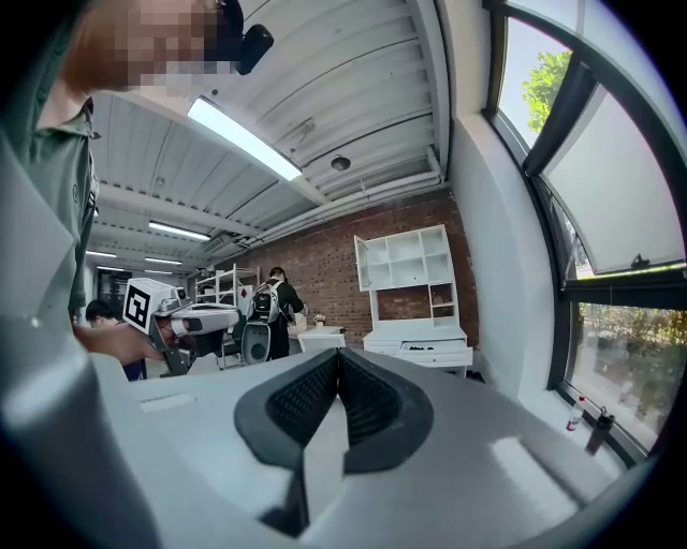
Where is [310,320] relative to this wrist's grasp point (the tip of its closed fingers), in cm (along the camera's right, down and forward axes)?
(-47.3, 82.0, 264.1)

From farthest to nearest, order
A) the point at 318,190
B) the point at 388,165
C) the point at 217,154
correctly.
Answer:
the point at 318,190 > the point at 388,165 > the point at 217,154

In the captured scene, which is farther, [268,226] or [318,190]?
[268,226]

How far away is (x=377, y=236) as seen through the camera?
238.3 centimetres

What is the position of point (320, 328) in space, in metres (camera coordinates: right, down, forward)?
(-0.283, 0.926, 2.475)

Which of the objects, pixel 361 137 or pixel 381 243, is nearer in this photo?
pixel 361 137

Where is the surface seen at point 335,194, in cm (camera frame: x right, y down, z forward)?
(-5.0, -129.2, 265.4)

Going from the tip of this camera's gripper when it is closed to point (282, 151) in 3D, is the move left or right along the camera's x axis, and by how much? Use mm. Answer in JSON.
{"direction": "left", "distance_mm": 645}

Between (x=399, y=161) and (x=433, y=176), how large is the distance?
0.55 metres

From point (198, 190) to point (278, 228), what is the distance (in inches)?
59.28

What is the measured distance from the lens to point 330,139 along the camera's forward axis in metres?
1.55

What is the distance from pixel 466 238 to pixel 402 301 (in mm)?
1200

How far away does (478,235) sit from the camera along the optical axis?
1.39 metres

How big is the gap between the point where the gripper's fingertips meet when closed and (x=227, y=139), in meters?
1.74

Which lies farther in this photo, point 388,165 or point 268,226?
point 268,226

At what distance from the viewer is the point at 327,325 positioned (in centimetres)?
264.7

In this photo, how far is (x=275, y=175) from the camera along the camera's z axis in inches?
63.89

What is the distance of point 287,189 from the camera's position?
2385 millimetres

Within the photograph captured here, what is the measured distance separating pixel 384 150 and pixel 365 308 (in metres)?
2.17

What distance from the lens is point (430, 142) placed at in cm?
154.2

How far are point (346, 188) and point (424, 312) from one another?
7.237 ft

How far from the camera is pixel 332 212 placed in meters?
2.49

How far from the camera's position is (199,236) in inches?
105.27

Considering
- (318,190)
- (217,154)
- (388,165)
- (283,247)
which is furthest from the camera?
(283,247)

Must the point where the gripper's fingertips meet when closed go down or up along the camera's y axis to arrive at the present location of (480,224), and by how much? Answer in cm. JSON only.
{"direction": "up", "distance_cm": 49.5}

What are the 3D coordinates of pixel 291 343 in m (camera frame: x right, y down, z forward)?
(-0.710, 1.119, 2.301)

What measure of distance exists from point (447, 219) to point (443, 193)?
395 millimetres
